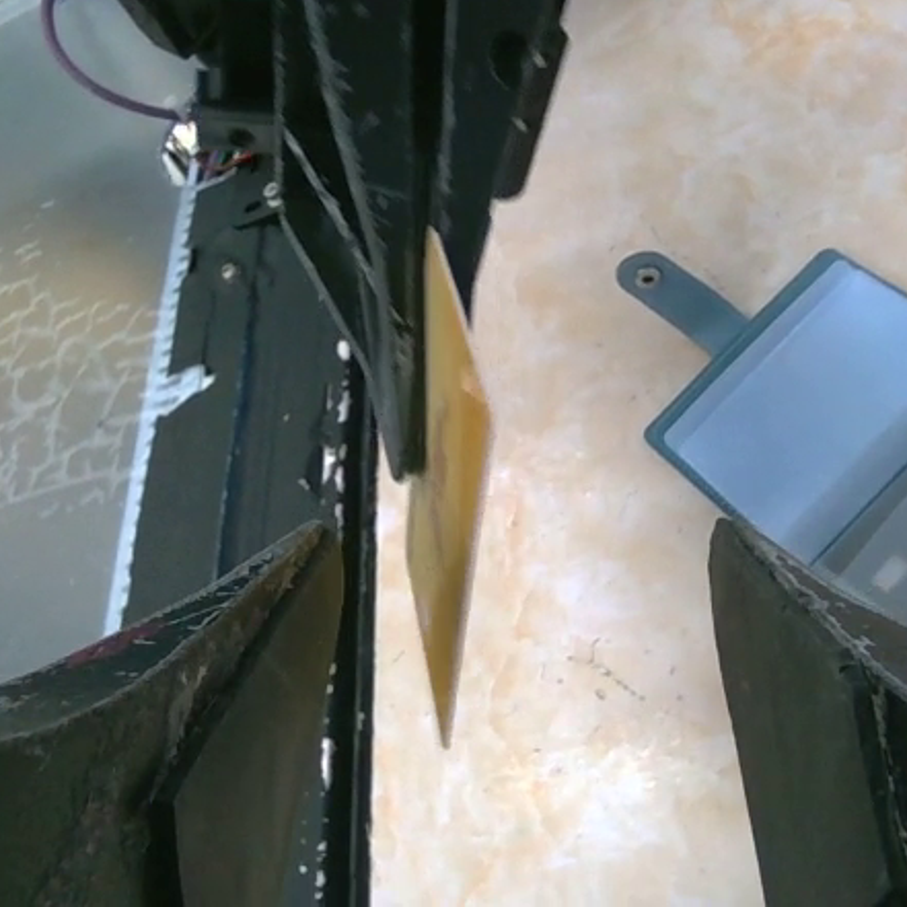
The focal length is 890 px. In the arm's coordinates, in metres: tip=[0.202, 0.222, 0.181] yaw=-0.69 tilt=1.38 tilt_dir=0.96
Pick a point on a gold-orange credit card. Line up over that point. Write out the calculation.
Gold-orange credit card: pixel (447, 490)
Where the gripper would land: (524, 542)
Offset right in the image ≈ -0.010 m
Offset up in the image ≈ 0.007 m
Image right, in the arm's axes = (cos(yaw), sin(yaw)) = (cos(-0.69), sin(-0.69)) = (0.771, -0.637)
Image up, in the arm's axes = (-sin(yaw), cos(yaw)) = (0.637, 0.771)
Move = offset right * image right + offset up * image up = -0.010 * (0.771, -0.637) + 0.007 * (0.637, 0.771) = (-0.003, 0.012) m
New position = tip + move = (0.202, 0.222) + (-0.003, 0.012) = (0.199, 0.234) m
Length of the move = sqrt((-0.003)^2 + 0.012^2) = 0.012 m
Lined up before moving (within 0.02 m)? 0.012 < 0.02, so yes
